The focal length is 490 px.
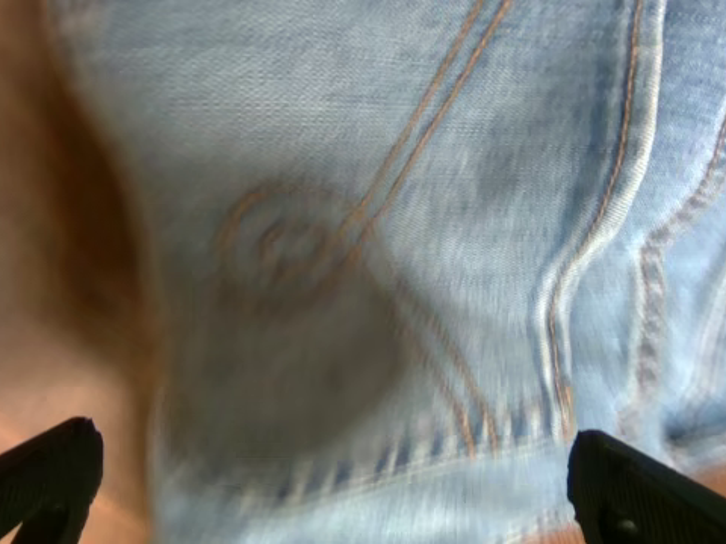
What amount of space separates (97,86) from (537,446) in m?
0.145

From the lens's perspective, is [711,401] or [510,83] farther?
[711,401]

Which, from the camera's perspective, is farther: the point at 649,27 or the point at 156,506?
the point at 156,506

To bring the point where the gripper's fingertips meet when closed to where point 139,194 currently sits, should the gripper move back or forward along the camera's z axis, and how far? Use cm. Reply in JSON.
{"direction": "forward", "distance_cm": 2.2}

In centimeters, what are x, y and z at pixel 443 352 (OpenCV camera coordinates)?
(2.0, 2.0, 12.5)

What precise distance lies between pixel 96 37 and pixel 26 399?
0.090 metres

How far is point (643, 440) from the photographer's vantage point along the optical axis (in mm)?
173

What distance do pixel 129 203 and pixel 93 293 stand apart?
0.025m

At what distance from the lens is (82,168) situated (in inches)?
4.41

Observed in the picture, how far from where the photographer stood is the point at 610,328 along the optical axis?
0.487ft

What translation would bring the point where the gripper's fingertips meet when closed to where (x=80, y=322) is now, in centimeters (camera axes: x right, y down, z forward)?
(-6.7, -2.1, 2.7)

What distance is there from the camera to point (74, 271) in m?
0.118

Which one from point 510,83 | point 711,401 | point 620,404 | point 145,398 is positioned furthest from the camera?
point 711,401

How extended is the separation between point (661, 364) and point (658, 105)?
0.089 metres

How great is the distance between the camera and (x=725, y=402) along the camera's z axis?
0.624ft

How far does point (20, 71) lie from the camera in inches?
3.97

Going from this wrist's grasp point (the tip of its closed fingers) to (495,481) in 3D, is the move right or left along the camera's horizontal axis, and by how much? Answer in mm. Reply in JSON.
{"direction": "right", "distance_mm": 43}

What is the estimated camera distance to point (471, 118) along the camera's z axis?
10.7cm

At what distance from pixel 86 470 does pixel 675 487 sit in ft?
0.319

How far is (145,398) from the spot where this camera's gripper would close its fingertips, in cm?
7.1

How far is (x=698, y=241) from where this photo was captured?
155mm

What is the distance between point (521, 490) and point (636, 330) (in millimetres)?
60

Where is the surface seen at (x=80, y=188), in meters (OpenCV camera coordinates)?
(-0.067, -0.020, 0.113)

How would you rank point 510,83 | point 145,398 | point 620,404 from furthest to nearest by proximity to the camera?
1. point 620,404
2. point 145,398
3. point 510,83

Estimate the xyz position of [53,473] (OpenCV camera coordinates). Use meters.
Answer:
(-0.051, 0.033, 0.078)

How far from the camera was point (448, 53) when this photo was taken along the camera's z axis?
101 millimetres

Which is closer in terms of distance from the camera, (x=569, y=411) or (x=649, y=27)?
(x=649, y=27)
